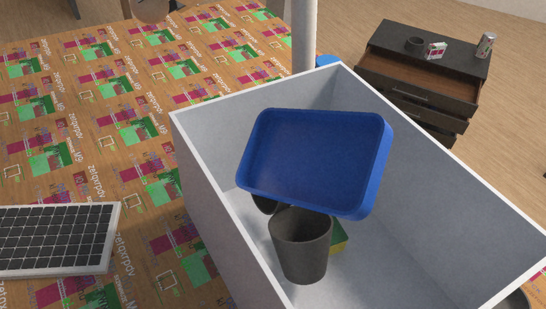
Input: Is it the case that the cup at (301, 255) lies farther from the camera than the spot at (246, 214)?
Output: no
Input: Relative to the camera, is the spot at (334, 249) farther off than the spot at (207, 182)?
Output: yes
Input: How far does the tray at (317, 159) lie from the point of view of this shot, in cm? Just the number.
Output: 46
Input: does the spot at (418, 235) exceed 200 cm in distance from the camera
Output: no
